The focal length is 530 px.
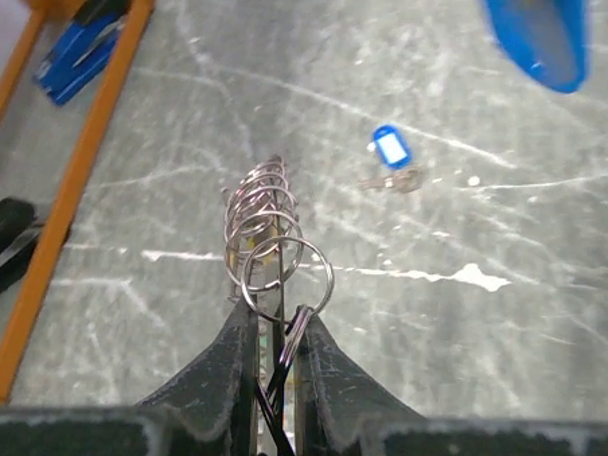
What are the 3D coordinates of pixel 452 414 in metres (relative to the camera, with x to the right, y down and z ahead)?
(0.104, 0.131, 0.366)

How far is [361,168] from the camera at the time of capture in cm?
47.0

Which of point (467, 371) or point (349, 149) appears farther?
point (349, 149)

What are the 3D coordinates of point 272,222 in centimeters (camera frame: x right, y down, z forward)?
(-0.9, -0.1, 14.9)

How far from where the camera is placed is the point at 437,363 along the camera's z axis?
0.383 m

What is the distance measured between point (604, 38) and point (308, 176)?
273 millimetres

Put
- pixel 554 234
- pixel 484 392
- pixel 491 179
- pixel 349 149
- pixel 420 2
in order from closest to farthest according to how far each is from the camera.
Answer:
pixel 484 392 < pixel 554 234 < pixel 491 179 < pixel 349 149 < pixel 420 2

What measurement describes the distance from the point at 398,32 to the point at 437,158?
14.8 cm

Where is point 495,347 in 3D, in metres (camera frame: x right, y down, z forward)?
(0.137, 0.086, 0.376)

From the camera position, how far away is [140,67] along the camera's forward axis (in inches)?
24.18

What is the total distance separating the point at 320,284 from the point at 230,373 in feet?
1.131

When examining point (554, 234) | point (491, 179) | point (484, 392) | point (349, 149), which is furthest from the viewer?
point (349, 149)

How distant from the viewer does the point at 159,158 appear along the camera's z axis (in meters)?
0.548

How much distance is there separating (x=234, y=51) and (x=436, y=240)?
0.312 m

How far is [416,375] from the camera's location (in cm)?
38.4

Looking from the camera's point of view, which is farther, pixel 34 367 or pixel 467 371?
pixel 34 367

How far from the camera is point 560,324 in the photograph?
370 mm

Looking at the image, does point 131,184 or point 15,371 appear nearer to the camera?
point 15,371

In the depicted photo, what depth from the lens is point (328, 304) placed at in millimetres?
427

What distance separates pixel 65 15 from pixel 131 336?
46.0 cm

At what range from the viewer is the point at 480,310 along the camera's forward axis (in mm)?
390

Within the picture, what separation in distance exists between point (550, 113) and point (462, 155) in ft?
0.253

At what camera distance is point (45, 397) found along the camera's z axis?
471mm
